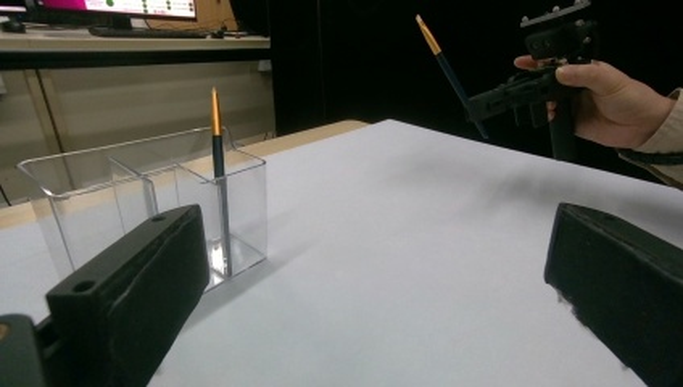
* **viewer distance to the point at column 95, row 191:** 17.2 cm.
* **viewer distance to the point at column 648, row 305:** 6.1 cm.
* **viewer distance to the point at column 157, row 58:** 103.9 cm.
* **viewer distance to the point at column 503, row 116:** 123.0 cm.
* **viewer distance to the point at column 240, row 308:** 24.4 cm.
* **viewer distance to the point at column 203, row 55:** 115.7 cm.
